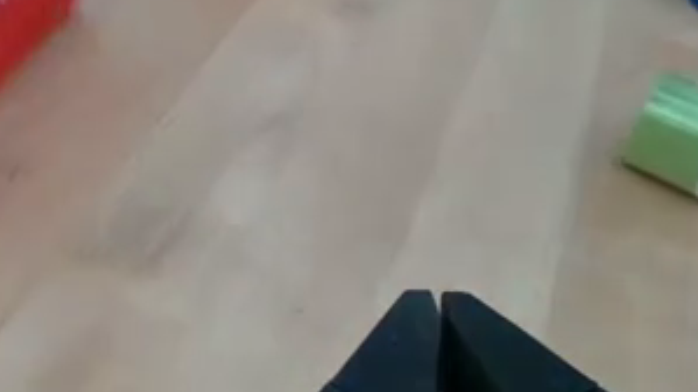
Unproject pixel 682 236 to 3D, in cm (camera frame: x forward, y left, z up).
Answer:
(24.0, -10.7, -1.3)

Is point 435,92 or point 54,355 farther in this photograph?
point 435,92

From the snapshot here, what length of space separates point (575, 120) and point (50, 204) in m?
0.181

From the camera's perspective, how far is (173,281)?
21.7 cm

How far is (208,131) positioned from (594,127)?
13.7 cm

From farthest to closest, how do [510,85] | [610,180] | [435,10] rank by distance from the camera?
[435,10] → [510,85] → [610,180]

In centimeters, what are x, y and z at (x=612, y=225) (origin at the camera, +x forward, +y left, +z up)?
(24.1, -8.5, -0.9)

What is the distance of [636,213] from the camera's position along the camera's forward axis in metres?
0.246

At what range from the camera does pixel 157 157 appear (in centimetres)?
24.8

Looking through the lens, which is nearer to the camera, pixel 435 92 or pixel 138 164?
pixel 138 164

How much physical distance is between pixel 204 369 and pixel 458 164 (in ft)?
0.358

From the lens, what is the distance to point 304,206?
0.782ft

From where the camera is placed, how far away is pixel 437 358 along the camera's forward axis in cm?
8.3

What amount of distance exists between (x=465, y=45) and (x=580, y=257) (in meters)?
0.105

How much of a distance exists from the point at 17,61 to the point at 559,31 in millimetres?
210

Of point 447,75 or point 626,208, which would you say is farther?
point 447,75

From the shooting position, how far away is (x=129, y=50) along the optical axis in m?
0.283

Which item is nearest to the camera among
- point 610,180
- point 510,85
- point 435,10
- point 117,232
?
point 117,232

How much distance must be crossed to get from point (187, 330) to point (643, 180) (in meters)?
0.158

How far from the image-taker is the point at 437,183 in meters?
0.249

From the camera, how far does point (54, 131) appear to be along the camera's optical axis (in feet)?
0.831

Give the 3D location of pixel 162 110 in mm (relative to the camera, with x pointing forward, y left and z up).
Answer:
(263, 64, 30)

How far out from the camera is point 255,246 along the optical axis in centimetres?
22.7
